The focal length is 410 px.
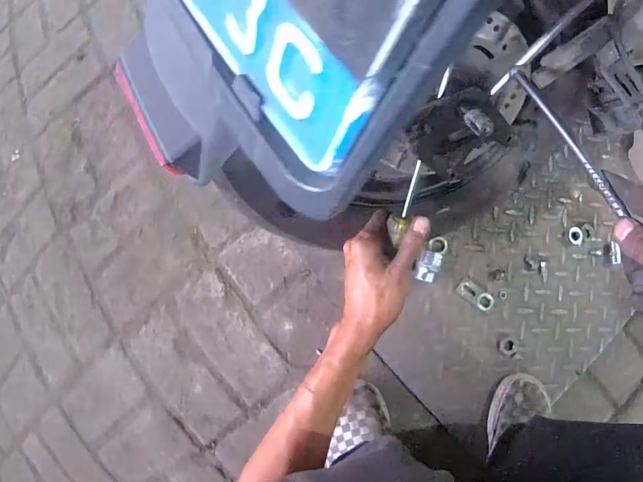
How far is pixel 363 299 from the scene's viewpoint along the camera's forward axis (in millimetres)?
402

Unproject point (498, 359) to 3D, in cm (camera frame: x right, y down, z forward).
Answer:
(25.5, 18.5, 55.2)

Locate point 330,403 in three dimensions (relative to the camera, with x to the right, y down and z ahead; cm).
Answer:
(0.3, 16.1, 38.4)

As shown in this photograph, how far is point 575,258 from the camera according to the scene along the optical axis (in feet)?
1.86

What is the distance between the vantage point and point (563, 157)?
58.1 cm

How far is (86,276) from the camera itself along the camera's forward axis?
24.29 inches

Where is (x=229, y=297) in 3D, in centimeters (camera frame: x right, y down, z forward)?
(-14.1, 8.4, 59.9)

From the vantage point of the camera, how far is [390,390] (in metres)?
0.56

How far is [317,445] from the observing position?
1.259ft

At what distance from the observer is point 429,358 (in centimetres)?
56.2

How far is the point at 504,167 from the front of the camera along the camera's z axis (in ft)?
1.54

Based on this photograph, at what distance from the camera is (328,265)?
0.59 m
